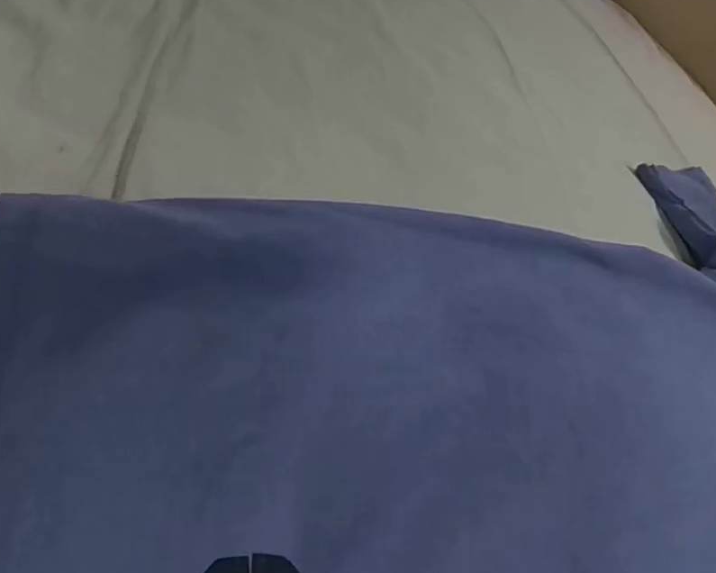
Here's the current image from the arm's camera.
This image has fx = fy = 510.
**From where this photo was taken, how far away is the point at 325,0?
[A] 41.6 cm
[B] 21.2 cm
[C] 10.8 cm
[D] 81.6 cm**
[A] 41.6 cm

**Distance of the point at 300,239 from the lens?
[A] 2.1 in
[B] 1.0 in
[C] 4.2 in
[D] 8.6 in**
[D] 8.6 in

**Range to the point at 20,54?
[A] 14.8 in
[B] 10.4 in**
[B] 10.4 in

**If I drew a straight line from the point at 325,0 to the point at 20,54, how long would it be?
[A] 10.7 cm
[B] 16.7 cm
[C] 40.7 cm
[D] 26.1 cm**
[D] 26.1 cm

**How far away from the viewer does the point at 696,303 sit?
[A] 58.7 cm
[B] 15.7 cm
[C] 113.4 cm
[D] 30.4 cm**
[D] 30.4 cm

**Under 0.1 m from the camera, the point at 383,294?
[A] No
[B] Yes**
[A] No

